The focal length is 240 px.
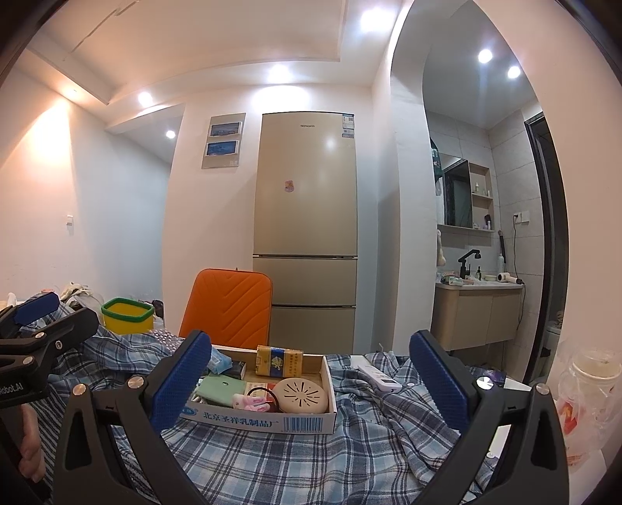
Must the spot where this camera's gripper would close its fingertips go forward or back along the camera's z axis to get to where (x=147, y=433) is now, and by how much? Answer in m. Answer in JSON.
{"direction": "back", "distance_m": 0.089}

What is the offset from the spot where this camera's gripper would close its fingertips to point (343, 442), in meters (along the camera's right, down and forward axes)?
(0.038, 0.181, 0.096)

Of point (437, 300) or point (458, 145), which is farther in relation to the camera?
point (458, 145)

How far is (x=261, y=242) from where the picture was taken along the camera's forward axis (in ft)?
3.805

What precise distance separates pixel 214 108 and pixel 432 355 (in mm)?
2276

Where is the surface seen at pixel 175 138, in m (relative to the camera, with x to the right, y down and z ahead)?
(-1.671, -1.532, 2.313)

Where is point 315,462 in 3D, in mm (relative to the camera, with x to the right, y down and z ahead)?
(5, 227, 200)

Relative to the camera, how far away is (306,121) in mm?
1146

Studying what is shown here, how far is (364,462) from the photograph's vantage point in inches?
7.67

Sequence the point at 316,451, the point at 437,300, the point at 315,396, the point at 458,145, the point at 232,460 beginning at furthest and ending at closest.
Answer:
the point at 458,145 > the point at 437,300 > the point at 315,396 > the point at 316,451 > the point at 232,460

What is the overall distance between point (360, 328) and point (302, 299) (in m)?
0.735

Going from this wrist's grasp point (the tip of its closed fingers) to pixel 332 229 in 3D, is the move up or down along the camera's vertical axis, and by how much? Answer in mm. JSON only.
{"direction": "up", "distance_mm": 194}

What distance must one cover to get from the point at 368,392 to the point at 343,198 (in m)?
0.973

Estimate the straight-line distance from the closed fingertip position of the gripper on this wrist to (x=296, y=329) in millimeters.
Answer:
1080

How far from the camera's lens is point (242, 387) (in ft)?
1.137

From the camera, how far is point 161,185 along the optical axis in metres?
3.003

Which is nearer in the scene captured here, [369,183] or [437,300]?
[437,300]

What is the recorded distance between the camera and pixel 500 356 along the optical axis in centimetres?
144.6

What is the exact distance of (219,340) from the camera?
28.90 inches

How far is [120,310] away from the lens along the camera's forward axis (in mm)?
468

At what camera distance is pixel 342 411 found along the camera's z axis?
295 mm

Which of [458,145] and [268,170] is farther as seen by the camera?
[458,145]

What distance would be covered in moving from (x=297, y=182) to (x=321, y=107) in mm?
995

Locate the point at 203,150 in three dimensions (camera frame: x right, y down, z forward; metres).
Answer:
(-0.877, -0.909, 1.660)

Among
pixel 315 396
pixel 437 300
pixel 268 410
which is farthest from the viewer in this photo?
pixel 437 300

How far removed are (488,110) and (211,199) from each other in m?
2.512

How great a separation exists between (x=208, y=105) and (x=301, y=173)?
1.386 metres
